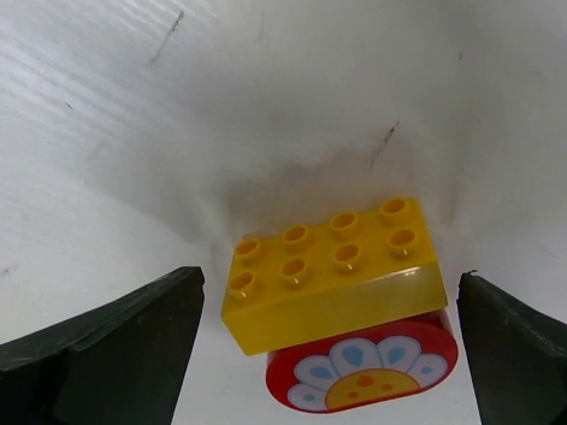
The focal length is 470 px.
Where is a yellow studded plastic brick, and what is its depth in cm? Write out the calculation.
Pixel: (359, 271)
Opposite edges: (224, 303), (434, 249)
Size in the image = sqrt((434 - 224)^2 + (303 - 249)^2) = 217 px
Physical size ≈ 6.2 cm
Depth = focal length * physical size / size in the image = 470 * 6.2 / 217 = 13.4 cm
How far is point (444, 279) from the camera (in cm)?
17.5
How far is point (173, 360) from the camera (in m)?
0.127
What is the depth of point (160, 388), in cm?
11.8
